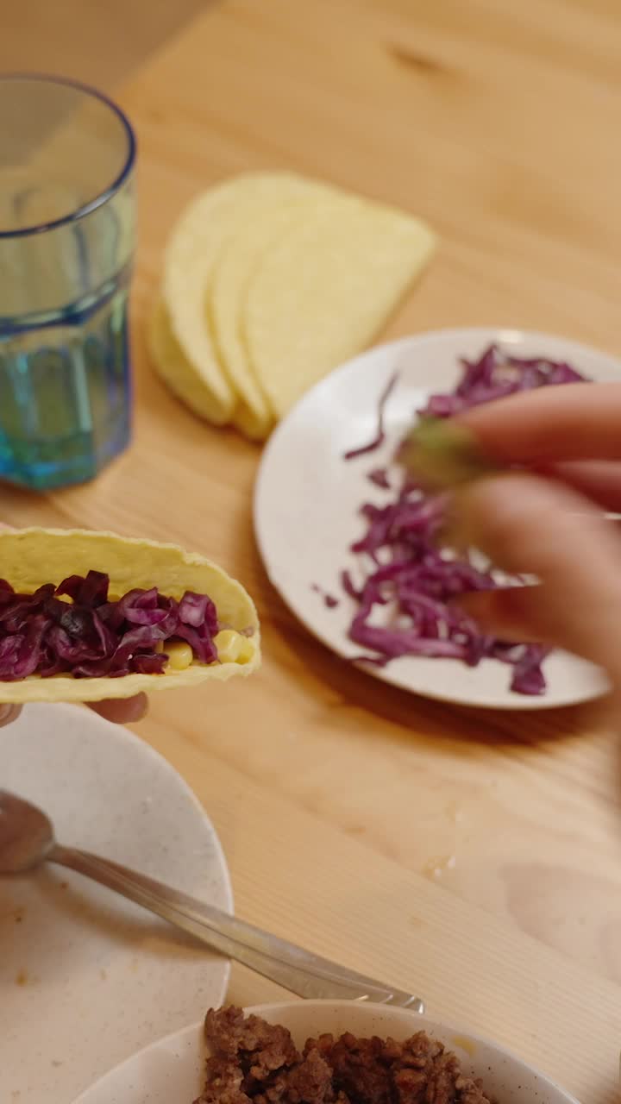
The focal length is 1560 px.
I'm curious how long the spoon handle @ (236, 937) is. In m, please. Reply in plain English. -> The estimate for the length of the spoon handle @ (236, 937) is 0.12m.
